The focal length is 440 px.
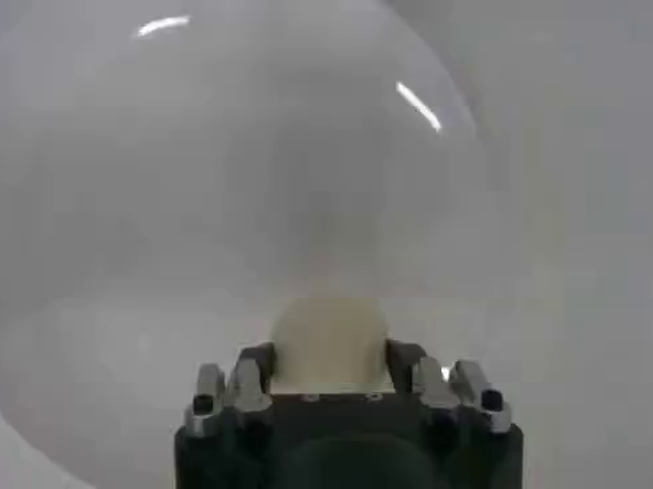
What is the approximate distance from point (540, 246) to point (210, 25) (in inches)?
10.50

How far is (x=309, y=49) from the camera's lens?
0.25 meters

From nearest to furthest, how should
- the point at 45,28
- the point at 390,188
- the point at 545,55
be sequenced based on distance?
the point at 45,28 → the point at 390,188 → the point at 545,55

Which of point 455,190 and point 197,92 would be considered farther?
point 455,190

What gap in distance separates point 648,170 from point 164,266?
1.218ft

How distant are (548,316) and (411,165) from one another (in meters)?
0.16

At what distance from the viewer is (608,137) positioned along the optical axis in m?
0.34

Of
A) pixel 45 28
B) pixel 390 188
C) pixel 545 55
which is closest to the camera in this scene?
pixel 45 28

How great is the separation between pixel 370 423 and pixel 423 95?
0.21 metres

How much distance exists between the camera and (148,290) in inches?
9.46

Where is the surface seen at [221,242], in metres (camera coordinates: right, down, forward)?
(-0.061, -0.001, 0.252)

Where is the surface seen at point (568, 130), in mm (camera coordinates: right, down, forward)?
(180, -84, 327)

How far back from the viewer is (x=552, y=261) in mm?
327

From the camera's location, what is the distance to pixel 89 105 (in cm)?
22.5

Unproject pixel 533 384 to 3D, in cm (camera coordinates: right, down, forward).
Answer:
(15.6, 10.5, 32.7)

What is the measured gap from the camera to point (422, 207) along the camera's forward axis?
0.28 m

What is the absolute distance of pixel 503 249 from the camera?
31.3cm

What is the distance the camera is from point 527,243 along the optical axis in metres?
0.32

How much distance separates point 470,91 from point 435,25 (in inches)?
1.93

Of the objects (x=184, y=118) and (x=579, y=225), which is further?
(x=579, y=225)

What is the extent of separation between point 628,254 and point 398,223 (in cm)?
20.6

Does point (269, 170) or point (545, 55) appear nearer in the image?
point (269, 170)

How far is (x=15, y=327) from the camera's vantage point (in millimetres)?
216
